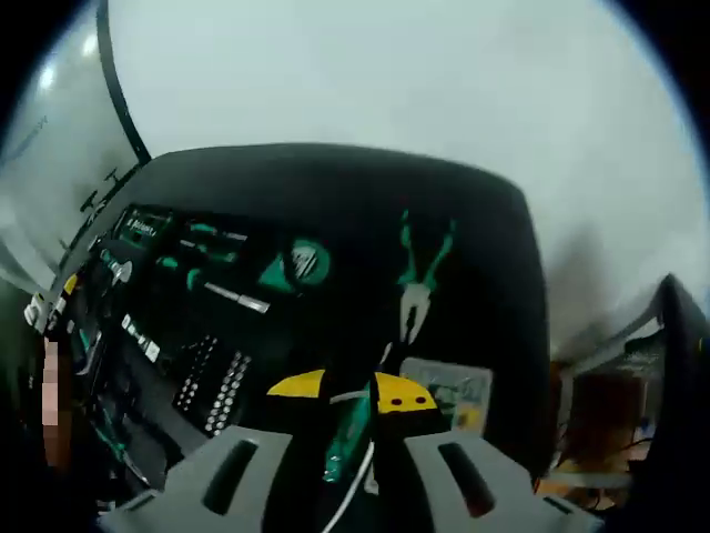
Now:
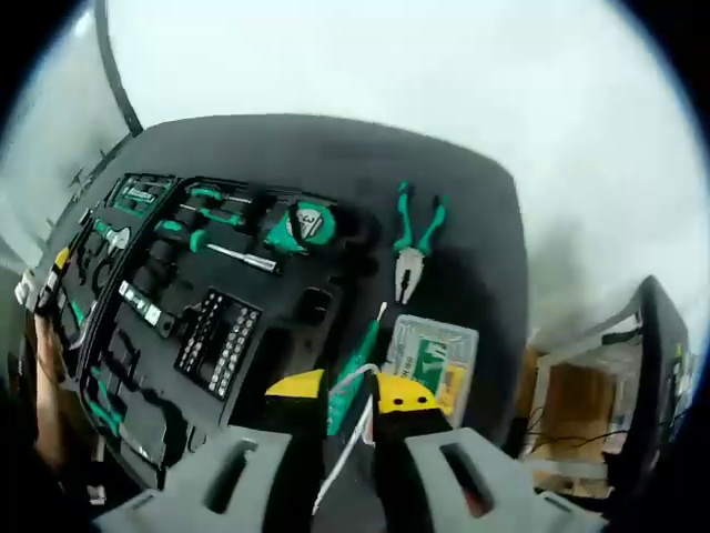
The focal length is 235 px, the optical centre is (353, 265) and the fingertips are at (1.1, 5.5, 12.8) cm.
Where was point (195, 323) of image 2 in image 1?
[192, 364]
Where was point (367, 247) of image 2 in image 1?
[367, 285]
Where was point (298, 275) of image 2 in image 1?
[293, 318]
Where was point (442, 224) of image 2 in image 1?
[449, 253]
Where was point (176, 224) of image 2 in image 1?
[175, 261]
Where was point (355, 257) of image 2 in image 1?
[354, 297]
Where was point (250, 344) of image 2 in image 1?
[244, 389]
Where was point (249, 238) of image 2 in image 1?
[243, 277]
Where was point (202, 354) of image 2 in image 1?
[198, 396]
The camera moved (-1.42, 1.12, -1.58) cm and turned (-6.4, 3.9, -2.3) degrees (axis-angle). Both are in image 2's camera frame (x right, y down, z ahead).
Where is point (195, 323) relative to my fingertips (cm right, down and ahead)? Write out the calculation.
Match in image 1: (192, 364)
Lens distortion: too large to triangulate
Depth by eye ≈ 17.0 cm
Right of the camera ≈ -14.0 cm
Down from the camera ≈ 5.2 cm
Offset = (right, down, depth) - fingertips = (-14.0, 5.2, 17.0) - (1.1, 5.5, 12.8) = (-15.1, -0.3, 4.2) cm
Is that point where the fingertips would close? no
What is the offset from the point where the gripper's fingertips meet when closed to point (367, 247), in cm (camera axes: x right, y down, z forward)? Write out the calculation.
Match in image 1: (367, 285)
Lens distortion: small
With the camera's turn undone = (367, 285) rotated by (6.4, -3.9, 2.3) degrees = (351, 259)
Shift in x = 351 - 367 = -16 px
Pixels from centre = 351 - 353 = -2 px
Depth = (focal length * move right - pixels from centre * move ahead) / shift = (235 * (-1.42) - (-2) * (-1.58)) / (-16) = (-333.7 - 3.16) / (-16) = -336.86 / (-16) = 21.1 cm
Right of the camera = (x - centre x) * depth / focal length = (367 - 353) * 21.1 / 235 = 1.3 cm
Down from the camera = (y - centre y) * depth / focal length = (247 - 265) * 21.1 / 235 = -1.6 cm
Offset = (right, down, depth) - fingertips = (1.3, -1.6, 21.1) - (1.1, 5.5, 12.8) = (0.2, -7.1, 8.3) cm
Is that point where the fingertips would close? no
